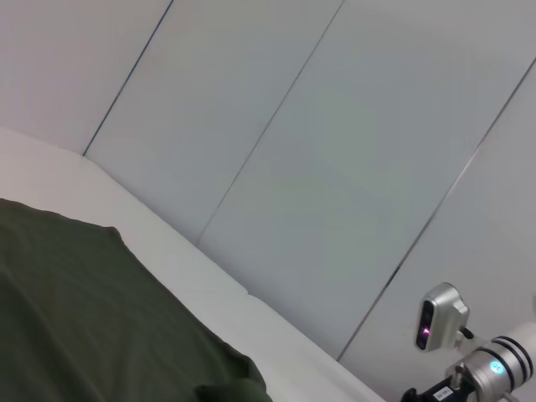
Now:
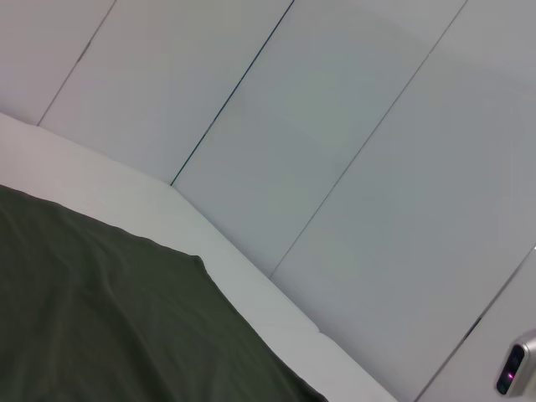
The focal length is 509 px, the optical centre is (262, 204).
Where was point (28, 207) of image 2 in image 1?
out of view
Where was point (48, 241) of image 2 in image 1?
out of view
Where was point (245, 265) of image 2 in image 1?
[168, 232]
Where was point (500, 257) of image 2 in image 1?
[416, 206]
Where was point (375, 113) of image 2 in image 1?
[292, 69]
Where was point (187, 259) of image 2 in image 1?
[100, 230]
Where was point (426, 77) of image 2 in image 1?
[340, 30]
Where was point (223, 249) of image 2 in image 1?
[143, 218]
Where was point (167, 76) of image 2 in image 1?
[66, 35]
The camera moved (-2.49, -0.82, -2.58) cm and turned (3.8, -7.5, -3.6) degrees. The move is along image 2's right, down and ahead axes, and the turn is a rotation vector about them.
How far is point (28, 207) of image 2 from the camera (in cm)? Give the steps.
Match in image 1: out of view, so can't triangulate
Depth by eye ≈ 62.2 cm
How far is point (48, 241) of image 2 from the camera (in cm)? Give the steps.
Match in image 1: out of view, so can't triangulate
Depth by eye ≈ 57.8 cm
